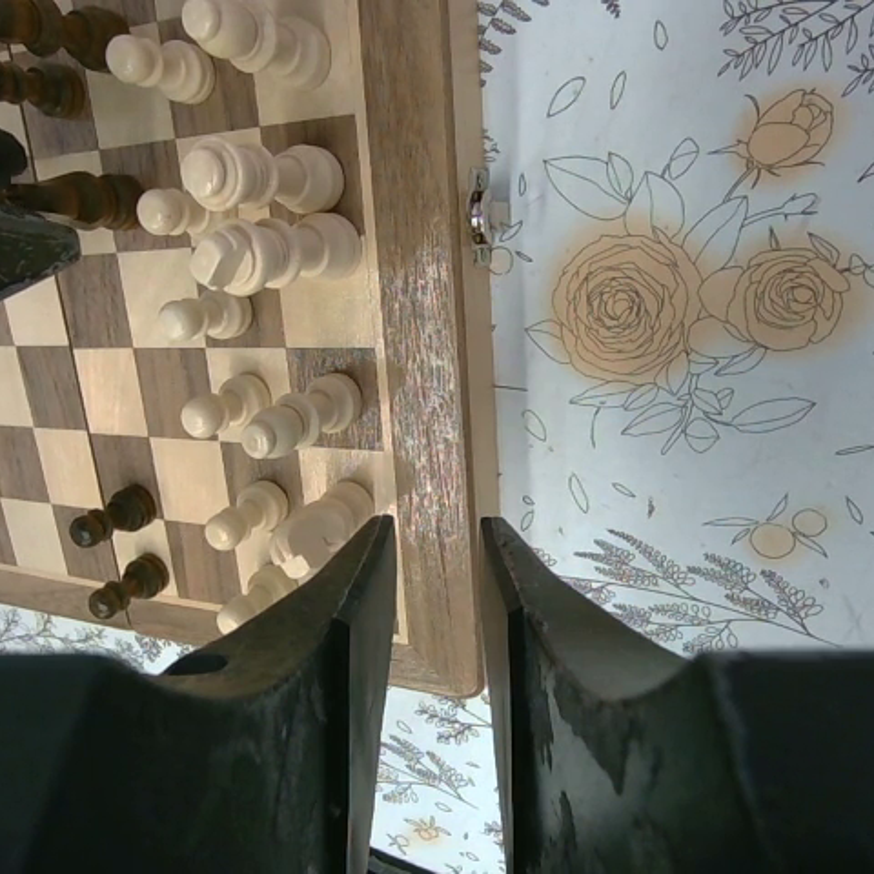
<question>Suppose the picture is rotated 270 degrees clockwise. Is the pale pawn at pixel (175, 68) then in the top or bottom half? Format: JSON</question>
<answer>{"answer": "bottom"}</answer>
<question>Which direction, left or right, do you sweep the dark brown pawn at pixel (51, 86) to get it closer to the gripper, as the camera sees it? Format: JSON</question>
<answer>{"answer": "right"}</answer>
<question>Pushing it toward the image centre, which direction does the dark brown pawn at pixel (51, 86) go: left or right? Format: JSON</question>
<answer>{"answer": "right"}</answer>
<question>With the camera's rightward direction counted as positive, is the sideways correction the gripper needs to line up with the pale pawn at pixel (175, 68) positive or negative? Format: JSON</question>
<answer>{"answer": "negative"}</answer>
